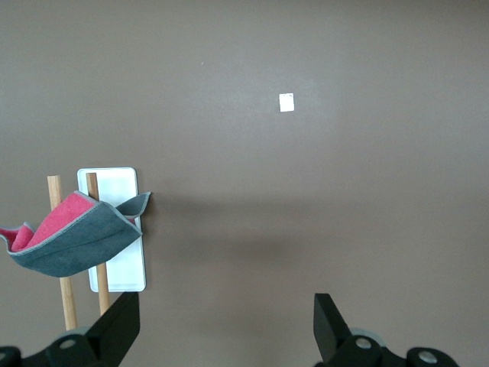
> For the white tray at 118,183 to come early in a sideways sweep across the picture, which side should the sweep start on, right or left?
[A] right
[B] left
[B] left
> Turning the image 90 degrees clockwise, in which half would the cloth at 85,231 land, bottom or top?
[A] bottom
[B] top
[B] top
